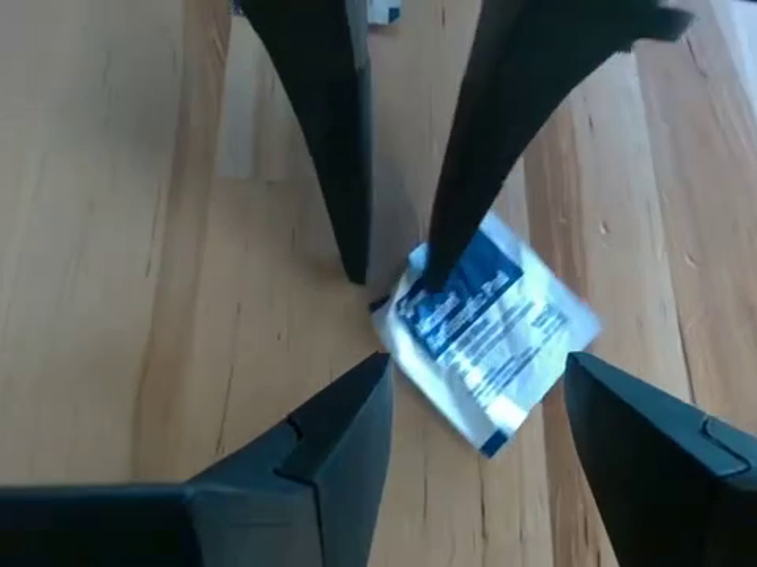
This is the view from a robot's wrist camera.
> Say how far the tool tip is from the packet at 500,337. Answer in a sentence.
From the fingertips, the distance to the packet at 500,337 comes to 0.029 metres.
